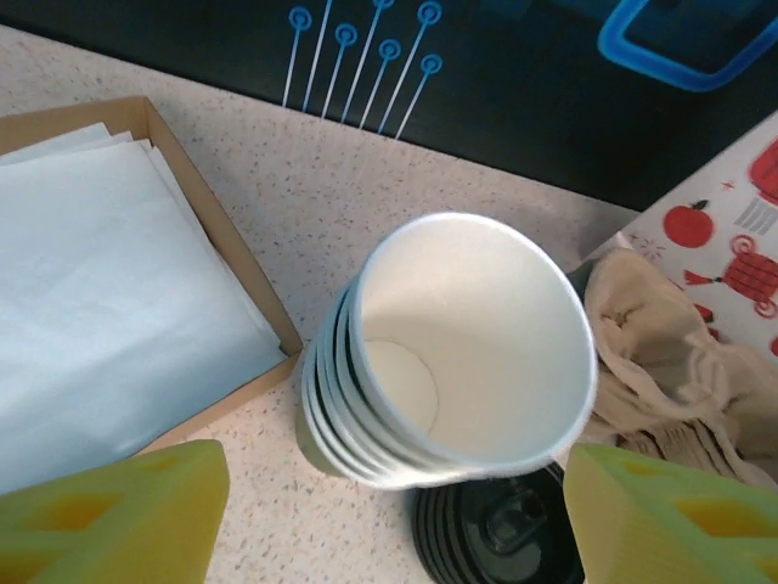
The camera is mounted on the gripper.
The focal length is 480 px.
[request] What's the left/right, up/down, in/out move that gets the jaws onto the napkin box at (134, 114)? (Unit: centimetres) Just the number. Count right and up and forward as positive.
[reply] -18.3, +3.4, +27.4
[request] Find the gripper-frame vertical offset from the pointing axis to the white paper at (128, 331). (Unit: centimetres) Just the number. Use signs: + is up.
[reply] -7.9
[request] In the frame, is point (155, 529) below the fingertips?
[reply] yes
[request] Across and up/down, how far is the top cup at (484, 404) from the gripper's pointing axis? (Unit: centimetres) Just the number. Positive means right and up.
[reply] +3.9, -6.7
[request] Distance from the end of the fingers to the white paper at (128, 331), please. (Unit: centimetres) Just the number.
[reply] 25.2
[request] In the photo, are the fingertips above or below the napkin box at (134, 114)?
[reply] below
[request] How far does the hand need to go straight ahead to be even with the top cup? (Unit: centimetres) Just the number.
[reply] 9.7
